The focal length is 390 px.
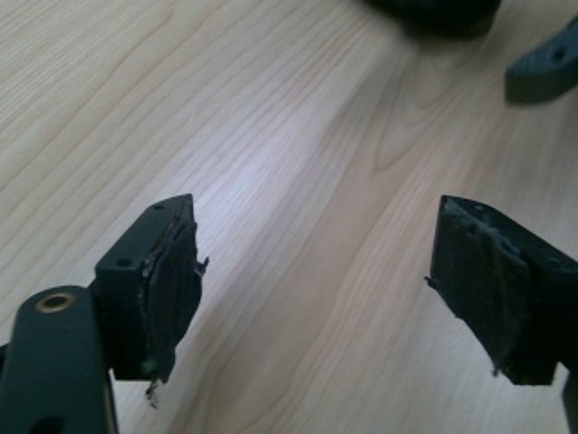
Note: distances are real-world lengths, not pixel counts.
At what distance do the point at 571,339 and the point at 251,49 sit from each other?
0.17m

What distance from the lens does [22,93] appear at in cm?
16.2

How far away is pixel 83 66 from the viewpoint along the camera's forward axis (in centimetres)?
17.3

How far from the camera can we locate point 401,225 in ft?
0.54

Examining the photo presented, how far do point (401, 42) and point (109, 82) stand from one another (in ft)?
0.49

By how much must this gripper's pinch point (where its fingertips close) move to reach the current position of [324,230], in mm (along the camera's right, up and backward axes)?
(7, 1, -45)

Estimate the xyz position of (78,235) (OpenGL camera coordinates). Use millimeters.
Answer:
(-78, -7, -141)

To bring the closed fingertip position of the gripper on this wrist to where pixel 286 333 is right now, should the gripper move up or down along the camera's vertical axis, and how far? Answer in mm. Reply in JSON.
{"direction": "down", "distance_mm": 35}

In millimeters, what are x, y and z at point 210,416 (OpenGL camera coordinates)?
(-25, -64, -124)

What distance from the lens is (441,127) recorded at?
0.19 meters

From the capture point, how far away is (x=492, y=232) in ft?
0.26

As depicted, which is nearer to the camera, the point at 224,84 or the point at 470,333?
the point at 470,333

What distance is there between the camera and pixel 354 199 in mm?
166

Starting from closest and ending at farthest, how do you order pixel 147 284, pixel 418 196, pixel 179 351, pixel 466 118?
pixel 147 284
pixel 179 351
pixel 418 196
pixel 466 118

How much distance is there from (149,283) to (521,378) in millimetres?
69

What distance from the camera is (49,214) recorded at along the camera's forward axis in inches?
5.62

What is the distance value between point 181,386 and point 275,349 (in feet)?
0.11

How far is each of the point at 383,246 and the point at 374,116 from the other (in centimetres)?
6.5

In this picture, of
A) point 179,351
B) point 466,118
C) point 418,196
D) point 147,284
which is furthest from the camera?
point 466,118

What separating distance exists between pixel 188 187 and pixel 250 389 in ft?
0.26

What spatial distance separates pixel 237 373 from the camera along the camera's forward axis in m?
0.13

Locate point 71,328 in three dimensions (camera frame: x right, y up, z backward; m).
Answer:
(-0.034, -0.018, -0.060)

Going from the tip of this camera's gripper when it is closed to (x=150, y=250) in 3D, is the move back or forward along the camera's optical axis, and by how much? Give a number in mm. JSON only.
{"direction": "back", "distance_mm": 39}

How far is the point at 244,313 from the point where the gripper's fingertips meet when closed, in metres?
0.04

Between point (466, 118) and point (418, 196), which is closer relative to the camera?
point (418, 196)

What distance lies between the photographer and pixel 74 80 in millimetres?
169

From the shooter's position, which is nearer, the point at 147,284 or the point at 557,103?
the point at 147,284
